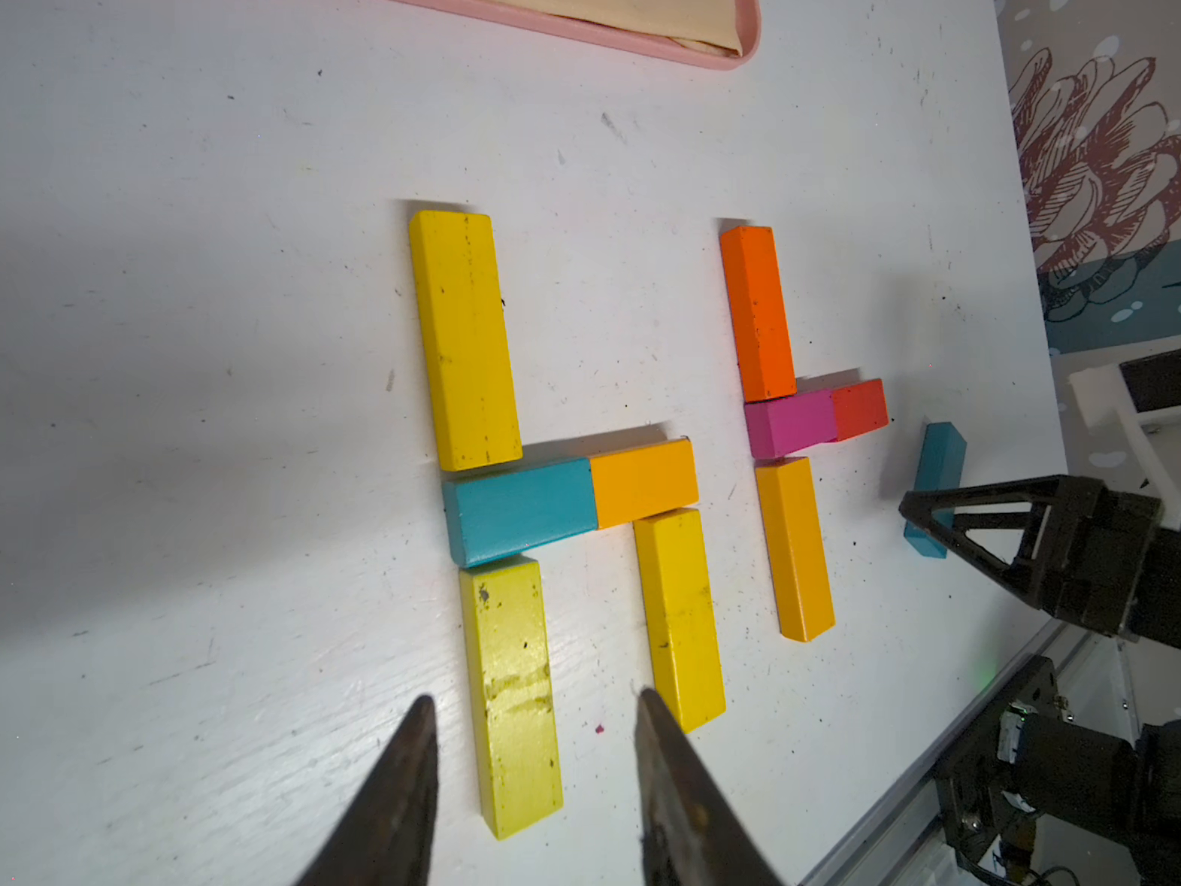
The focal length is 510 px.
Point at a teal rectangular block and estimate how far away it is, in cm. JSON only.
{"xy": [507, 513], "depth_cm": 19.1}
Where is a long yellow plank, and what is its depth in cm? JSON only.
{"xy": [667, 535], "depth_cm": 23.0}
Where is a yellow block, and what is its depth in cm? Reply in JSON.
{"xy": [452, 240], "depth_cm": 18.9}
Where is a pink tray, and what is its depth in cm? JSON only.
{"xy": [688, 55], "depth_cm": 26.8}
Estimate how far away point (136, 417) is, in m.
0.15
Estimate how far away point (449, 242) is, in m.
0.19
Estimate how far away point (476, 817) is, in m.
0.19
